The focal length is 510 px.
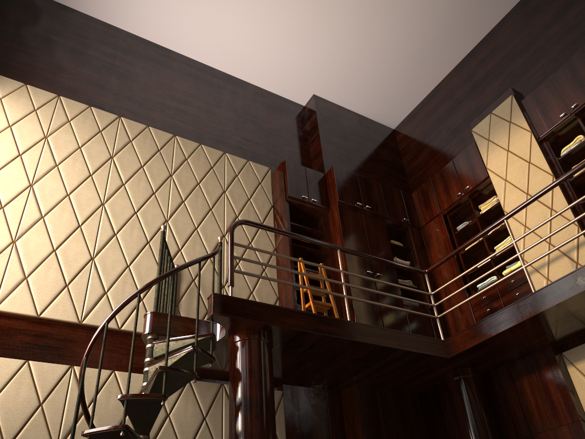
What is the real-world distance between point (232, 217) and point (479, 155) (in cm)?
285

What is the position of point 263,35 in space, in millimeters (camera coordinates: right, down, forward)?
(-363, -2318, 6375)

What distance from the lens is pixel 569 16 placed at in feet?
18.2

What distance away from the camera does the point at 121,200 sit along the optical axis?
187 inches

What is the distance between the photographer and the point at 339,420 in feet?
15.3

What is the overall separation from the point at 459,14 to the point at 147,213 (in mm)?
4538

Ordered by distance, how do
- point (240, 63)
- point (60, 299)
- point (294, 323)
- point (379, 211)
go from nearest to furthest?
point (294, 323) < point (60, 299) < point (379, 211) < point (240, 63)

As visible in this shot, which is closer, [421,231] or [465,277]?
[465,277]

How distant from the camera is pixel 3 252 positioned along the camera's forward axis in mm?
3928

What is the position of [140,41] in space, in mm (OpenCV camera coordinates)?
(-1870, -2186, 6222)

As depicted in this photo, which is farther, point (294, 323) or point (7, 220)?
point (7, 220)

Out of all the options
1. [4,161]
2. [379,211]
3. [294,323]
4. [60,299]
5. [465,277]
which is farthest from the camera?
[379,211]

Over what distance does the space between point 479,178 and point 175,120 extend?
3.49 m

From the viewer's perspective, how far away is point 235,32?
6.32 metres

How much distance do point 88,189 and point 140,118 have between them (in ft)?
4.02

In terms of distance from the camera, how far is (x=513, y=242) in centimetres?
413

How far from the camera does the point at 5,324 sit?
3739 mm

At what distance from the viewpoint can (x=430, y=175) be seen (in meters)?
6.84

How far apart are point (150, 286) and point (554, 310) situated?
288 cm

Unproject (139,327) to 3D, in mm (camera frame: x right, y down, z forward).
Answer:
(-1260, 885, 4162)

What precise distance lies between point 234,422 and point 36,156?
2.98m

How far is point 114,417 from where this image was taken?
369 centimetres

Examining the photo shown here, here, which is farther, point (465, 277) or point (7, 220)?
point (465, 277)
